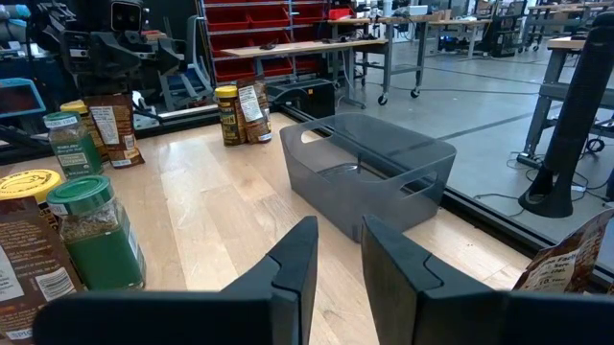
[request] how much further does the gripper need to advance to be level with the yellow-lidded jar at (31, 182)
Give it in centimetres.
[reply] Still 14.7 cm.
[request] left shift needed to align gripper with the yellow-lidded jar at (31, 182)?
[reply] Yep.
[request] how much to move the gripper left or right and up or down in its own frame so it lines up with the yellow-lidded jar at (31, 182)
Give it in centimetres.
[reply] Move the gripper 24.8 cm to the left and 4.3 cm down.
